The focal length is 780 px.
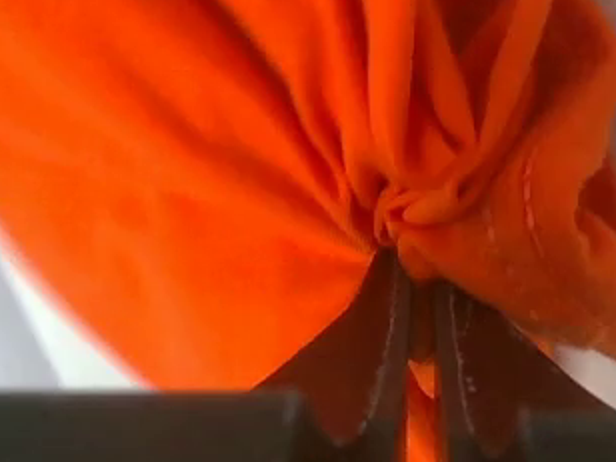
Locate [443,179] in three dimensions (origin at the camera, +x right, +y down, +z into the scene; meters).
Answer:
(0.020, -0.008, 0.115)

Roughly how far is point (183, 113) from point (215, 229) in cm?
3.1

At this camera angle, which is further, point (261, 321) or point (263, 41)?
point (261, 321)

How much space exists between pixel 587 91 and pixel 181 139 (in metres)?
0.08

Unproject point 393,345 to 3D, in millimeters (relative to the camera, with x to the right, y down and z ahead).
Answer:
(10, 14, 96)

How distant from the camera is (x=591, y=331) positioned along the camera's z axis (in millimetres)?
119

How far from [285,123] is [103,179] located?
58 millimetres

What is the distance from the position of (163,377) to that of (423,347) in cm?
12.0

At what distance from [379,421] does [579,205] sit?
62 millimetres

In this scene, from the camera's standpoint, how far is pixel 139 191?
18.1 cm

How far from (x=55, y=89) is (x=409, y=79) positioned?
0.08 metres

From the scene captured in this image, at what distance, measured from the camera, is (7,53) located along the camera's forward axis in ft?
0.52

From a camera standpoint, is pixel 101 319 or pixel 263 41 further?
pixel 101 319

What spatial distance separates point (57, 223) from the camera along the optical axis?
0.21 m

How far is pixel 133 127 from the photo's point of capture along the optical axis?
15.6 centimetres

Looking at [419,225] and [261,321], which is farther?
[261,321]

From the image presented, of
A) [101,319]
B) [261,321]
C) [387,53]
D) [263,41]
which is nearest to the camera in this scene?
[387,53]

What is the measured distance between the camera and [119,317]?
0.21 metres

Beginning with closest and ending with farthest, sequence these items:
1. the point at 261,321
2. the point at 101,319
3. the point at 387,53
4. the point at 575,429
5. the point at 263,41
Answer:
the point at 575,429 < the point at 387,53 < the point at 263,41 < the point at 261,321 < the point at 101,319

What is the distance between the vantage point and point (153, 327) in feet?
0.68

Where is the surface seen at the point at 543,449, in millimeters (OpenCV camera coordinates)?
(10, 9, 32)

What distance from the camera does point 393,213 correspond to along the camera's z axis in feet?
0.40

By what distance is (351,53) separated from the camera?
0.419 ft
